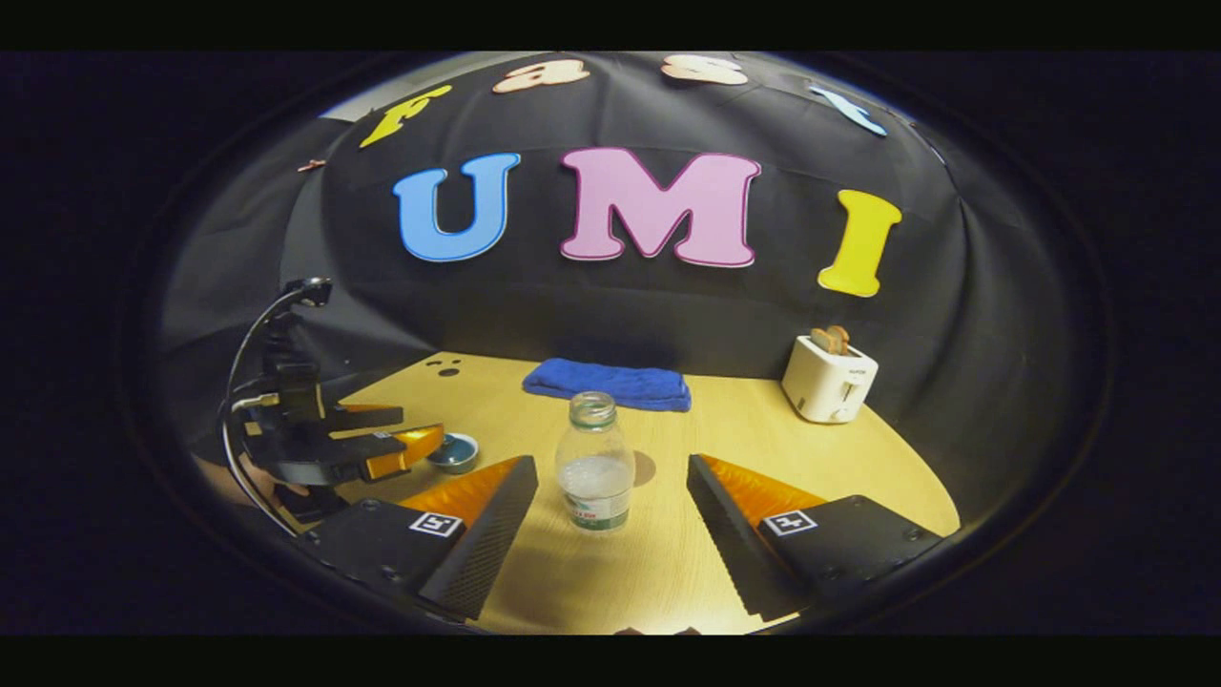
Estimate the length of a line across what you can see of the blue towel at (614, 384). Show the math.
True size ≈ 32.1 cm
Endpoints: (527, 375), (690, 393)
Apparent size = √((690 - 527)² + (393 - 375)²) = 164 px
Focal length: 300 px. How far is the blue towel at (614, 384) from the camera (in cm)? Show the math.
Distance = focal length × true size / apparent size = 300 × 32.1 / 164 = 58.7 cm
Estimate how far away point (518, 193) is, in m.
0.49
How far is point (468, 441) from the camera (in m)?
0.36
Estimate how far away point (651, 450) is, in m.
0.42
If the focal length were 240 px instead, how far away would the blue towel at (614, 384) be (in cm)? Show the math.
Distance = focal length × true size / apparent size = 240 × 32.1 / 164 = 47.0 cm
